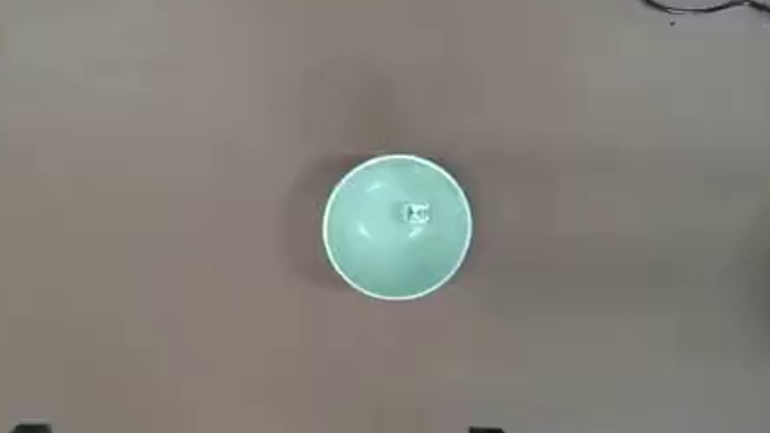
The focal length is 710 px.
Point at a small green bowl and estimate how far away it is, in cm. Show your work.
Pixel: (399, 227)
Opposite edges: (321, 227), (471, 227)
Apparent size = 471 − 321 = 150 px
Real size ≈ 12.6 cm
Depth = focal length × real size ÷ apparent size = 710 × 12.6 ÷ 150 = 59.6 cm
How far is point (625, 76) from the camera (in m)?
0.600
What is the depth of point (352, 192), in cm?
60.1
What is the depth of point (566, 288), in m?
0.632
